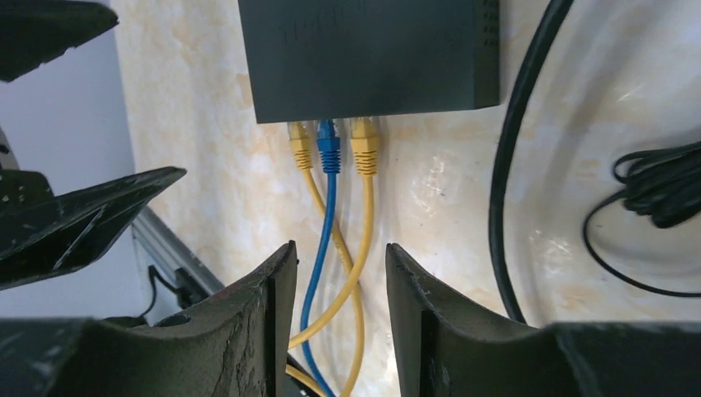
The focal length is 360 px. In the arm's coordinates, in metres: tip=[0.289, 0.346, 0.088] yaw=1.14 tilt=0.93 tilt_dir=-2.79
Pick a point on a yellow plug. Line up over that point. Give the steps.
Yellow plug: at (364, 136)
Going straight down, the gripper lands at: (429, 214)
Gap right in the image ≈ -0.032 m
Gap up in the image ≈ 0.043 m
Image right, in the arm's axes = (cos(yaw), sin(yaw)) = (cos(1.14), sin(1.14)) = (0.418, 0.909)
Image up, in the arm's axes = (-sin(yaw), cos(yaw)) = (-0.909, 0.418)
Move = gap right × image right + gap up × image up = -0.032 × (0.418, 0.909) + 0.043 × (-0.909, 0.418) = (-0.052, -0.011) m
Goal = tip + move = (0.289, 0.346) + (-0.052, -0.011) = (0.237, 0.335) m
Distance to move = √((-0.052)² + (-0.011)²) = 0.053 m
Lined up before the move (within 0.02 m)? 0.053 ≥ 0.02, so no
